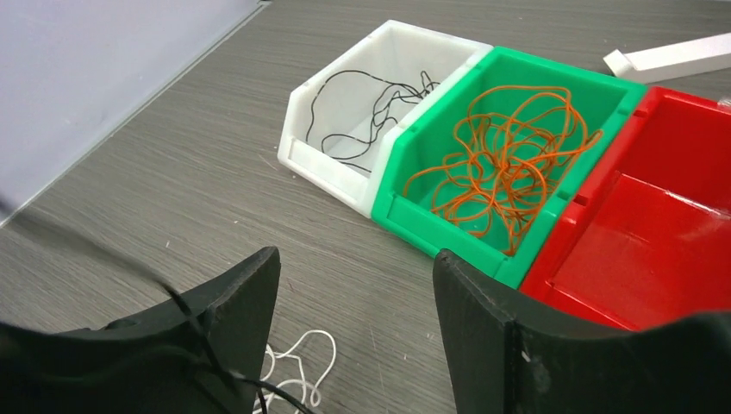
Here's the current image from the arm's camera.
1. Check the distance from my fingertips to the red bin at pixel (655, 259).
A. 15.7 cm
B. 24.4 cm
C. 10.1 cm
B. 24.4 cm
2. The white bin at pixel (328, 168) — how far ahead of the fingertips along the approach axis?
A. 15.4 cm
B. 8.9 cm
A. 15.4 cm
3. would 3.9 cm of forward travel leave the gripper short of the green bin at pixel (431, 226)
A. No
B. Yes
B. Yes
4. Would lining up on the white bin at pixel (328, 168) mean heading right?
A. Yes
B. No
B. No
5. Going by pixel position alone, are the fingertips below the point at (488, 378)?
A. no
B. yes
A. no
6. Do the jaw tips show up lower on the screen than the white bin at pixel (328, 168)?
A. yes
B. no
A. yes
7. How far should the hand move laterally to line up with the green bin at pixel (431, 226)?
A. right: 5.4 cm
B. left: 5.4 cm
A. right: 5.4 cm
